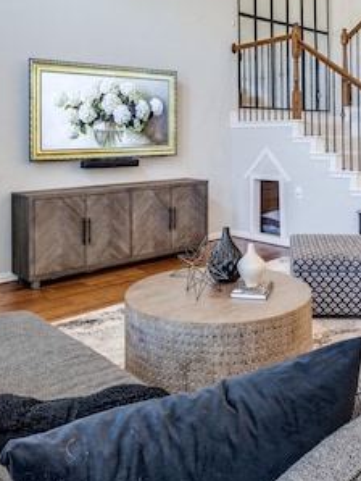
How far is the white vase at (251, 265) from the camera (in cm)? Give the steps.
Edge pixels: (250, 243), (250, 288)
Physical span ≈ 20.7 cm
Span in pixels = 288 − 243 = 45 px
Focal length ≈ 520 px
Distance = focal length × physical span / span in pixels = 520 × 20.7 / 45 = 239.2 cm
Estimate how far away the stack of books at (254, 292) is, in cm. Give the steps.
Edge pixels: (229, 294), (271, 290)
Physical span ≈ 19.1 cm
Span in pixels = √((271 − 229)² + (294 − 290)²) = 42 px
Distance = focal length × physical span / span in pixels = 520 × 19.1 / 42 = 236.5 cm
